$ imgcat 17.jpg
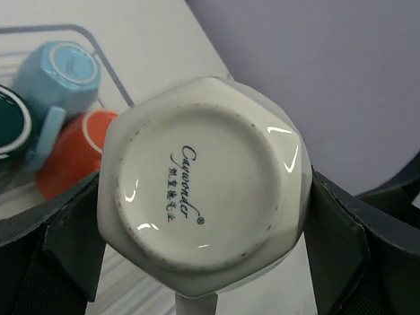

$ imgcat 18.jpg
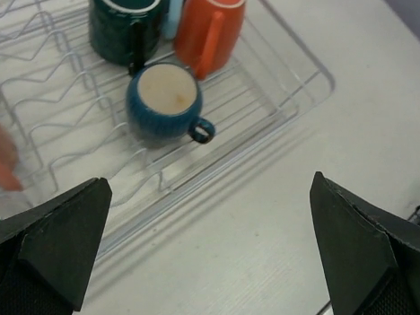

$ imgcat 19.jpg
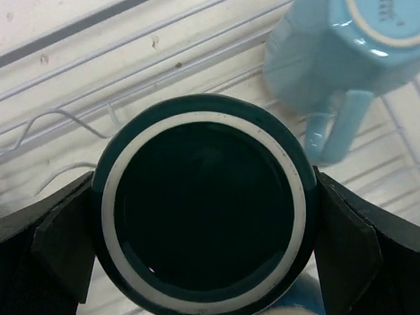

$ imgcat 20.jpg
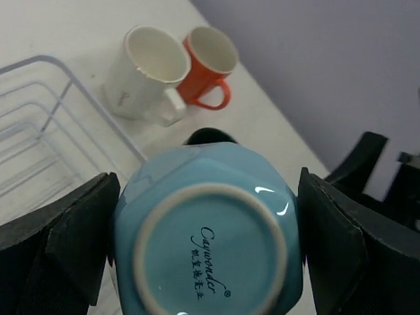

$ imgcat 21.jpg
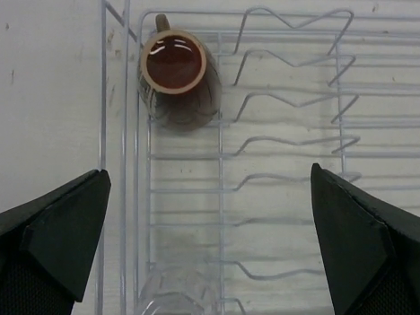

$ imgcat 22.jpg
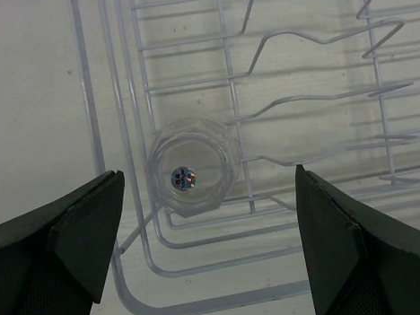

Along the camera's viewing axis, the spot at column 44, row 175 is 27.6 centimetres out.
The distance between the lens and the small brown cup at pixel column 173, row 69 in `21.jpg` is 21.5 centimetres.
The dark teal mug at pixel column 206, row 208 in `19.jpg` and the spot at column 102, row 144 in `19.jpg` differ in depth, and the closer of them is the dark teal mug at pixel column 206, row 208 in `19.jpg`.
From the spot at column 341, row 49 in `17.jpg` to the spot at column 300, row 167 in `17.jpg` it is 62.3 centimetres.
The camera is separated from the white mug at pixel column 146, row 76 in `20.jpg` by 39.1 centimetres.
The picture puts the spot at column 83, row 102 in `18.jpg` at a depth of 43.4 centimetres.
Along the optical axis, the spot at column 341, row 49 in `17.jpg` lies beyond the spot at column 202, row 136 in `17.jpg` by 54.7 centimetres.
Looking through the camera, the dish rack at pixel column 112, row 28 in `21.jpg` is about 32.6 centimetres away.
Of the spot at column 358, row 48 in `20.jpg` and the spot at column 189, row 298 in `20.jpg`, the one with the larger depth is the spot at column 358, row 48 in `20.jpg`.
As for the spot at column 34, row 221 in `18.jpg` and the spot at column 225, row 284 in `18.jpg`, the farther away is the spot at column 225, row 284 in `18.jpg`.
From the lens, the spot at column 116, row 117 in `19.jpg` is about 28.0 centimetres away.
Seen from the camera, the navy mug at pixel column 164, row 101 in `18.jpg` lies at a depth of 36.2 centimetres.
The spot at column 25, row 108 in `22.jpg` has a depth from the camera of 27.1 centimetres.
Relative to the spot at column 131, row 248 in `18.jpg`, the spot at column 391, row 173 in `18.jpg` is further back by 12.7 centimetres.
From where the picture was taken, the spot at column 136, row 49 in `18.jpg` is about 38.6 centimetres away.
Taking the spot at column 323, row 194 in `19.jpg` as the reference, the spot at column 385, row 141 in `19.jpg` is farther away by 15.2 centimetres.
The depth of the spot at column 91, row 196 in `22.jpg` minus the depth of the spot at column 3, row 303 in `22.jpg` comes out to 4.4 centimetres.
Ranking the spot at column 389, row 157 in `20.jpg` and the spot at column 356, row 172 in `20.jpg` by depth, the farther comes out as the spot at column 389, row 157 in `20.jpg`.
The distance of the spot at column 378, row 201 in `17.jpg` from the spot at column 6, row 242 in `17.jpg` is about 26.6 centimetres.
